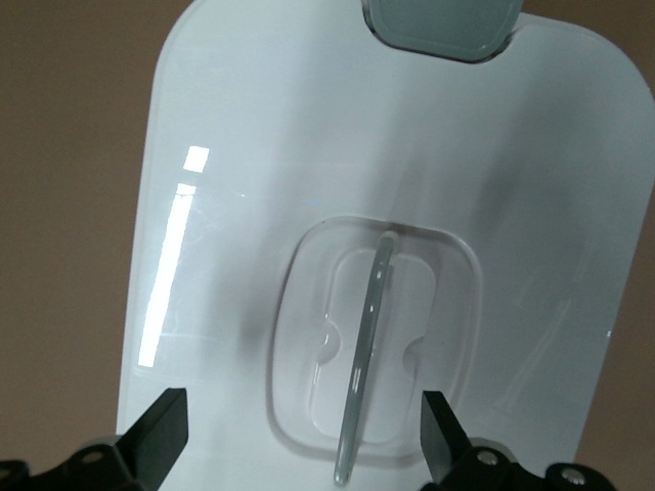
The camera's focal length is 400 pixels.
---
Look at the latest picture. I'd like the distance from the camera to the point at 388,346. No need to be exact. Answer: 20 cm
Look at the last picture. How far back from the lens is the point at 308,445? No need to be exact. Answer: 21 cm
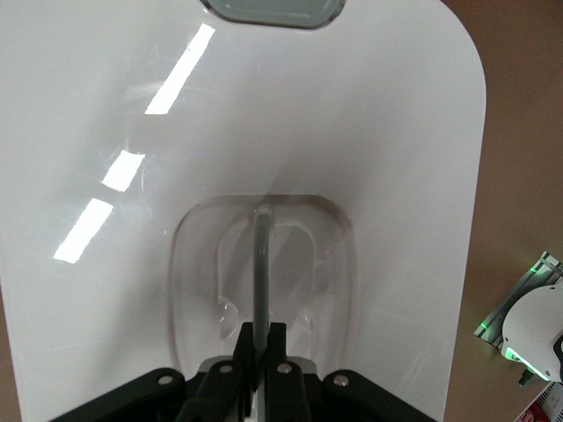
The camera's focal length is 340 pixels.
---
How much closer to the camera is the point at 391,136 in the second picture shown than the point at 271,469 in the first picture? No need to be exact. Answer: 3 cm
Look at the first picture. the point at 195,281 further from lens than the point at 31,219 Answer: Nope
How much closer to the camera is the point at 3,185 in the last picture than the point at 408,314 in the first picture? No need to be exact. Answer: 6 cm
